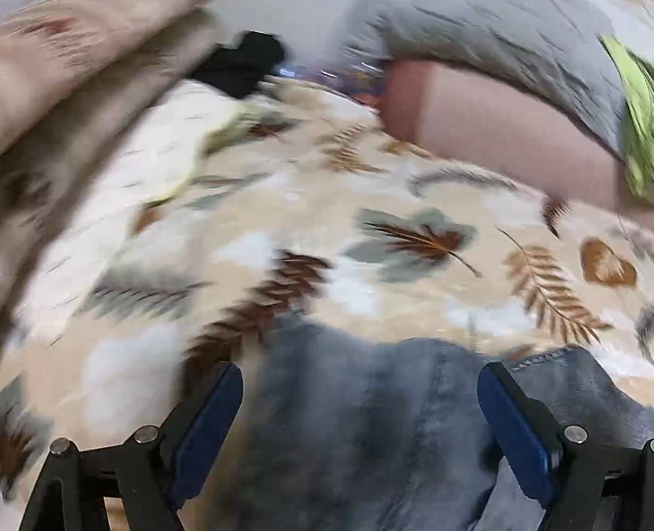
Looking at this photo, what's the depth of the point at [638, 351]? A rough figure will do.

0.26 m

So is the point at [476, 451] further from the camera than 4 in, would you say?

Yep

